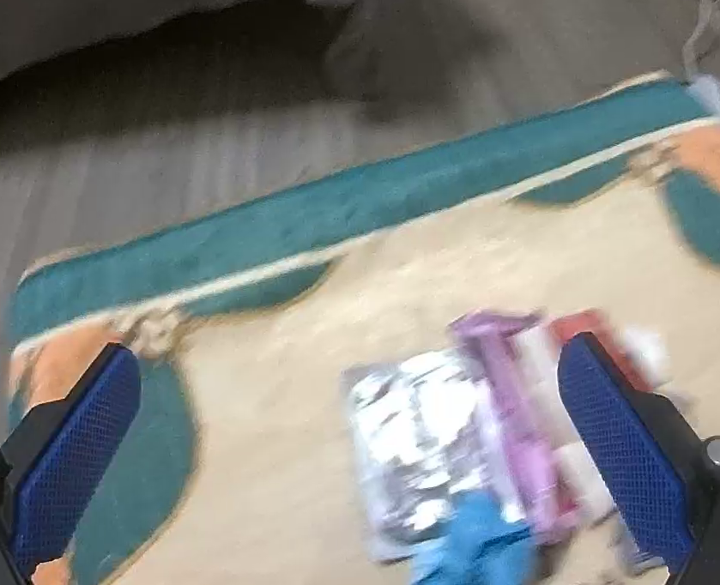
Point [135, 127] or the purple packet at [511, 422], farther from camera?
point [135, 127]

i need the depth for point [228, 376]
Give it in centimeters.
around 26.8 cm

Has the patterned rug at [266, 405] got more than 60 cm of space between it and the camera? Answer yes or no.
no

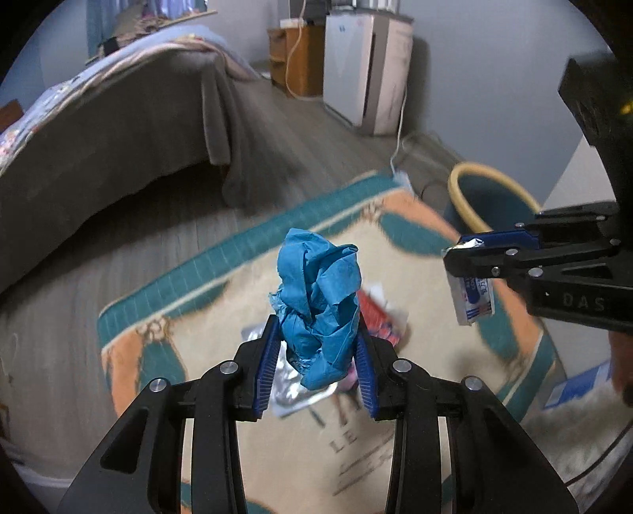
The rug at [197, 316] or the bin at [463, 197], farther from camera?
the bin

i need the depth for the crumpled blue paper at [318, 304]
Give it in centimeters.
around 10.5 cm

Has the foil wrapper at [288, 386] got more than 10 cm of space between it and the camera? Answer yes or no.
yes

